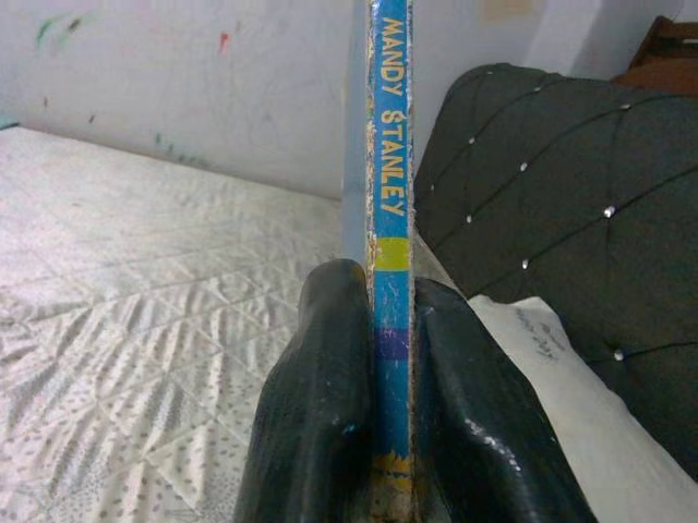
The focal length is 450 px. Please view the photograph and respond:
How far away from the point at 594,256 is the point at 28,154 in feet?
4.376

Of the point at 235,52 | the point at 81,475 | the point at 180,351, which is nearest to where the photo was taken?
the point at 81,475

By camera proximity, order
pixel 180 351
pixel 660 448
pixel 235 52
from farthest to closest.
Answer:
1. pixel 235 52
2. pixel 180 351
3. pixel 660 448

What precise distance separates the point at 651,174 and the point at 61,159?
1.336 meters

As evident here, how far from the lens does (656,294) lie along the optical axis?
669mm

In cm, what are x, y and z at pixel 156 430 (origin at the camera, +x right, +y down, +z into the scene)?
(-24.4, 20.9, 54.3)

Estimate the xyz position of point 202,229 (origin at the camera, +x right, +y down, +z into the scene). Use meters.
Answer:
(-0.361, -0.074, 1.048)

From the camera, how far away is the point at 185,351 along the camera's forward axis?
0.677 meters

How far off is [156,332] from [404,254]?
2.307 ft

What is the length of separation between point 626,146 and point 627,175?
6.1cm

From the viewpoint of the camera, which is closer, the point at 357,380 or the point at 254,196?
the point at 357,380

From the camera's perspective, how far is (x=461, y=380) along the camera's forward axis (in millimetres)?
63

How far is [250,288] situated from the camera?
2.914 ft

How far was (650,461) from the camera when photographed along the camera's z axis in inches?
19.97

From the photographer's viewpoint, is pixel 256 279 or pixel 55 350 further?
pixel 256 279

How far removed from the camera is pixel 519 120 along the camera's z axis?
1.047 meters

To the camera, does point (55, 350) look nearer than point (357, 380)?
No

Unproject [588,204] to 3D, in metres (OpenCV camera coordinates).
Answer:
(0.428, -0.103, 0.815)

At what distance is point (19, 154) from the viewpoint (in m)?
1.119

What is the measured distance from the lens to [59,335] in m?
0.633

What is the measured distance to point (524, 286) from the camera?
3.063 feet

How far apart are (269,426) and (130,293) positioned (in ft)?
2.605

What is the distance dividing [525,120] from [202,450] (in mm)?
943
